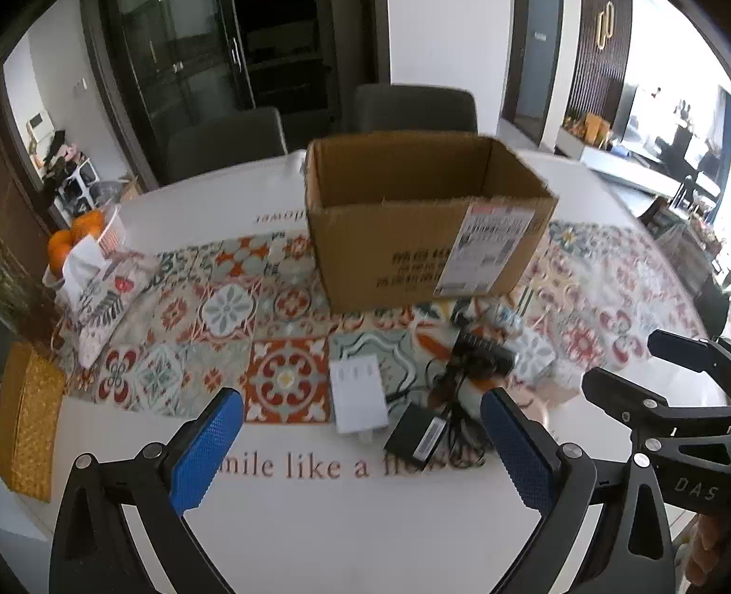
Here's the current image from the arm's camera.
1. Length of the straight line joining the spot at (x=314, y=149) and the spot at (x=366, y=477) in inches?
14.0 in.
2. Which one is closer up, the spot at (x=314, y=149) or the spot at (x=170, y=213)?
The spot at (x=314, y=149).
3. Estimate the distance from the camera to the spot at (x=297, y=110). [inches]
110.0 in.
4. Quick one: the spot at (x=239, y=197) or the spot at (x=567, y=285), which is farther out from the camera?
The spot at (x=239, y=197).
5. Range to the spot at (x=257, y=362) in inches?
12.2 in.
